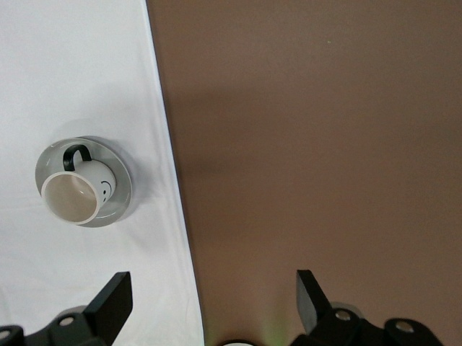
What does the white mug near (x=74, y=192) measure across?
roughly 8.8 centimetres
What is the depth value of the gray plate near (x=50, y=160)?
Maybe 52.4 centimetres.
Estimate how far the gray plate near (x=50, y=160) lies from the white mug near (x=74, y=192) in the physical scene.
Straight line: 7.5 centimetres.
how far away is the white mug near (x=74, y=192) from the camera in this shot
The depth is 53.3 centimetres.
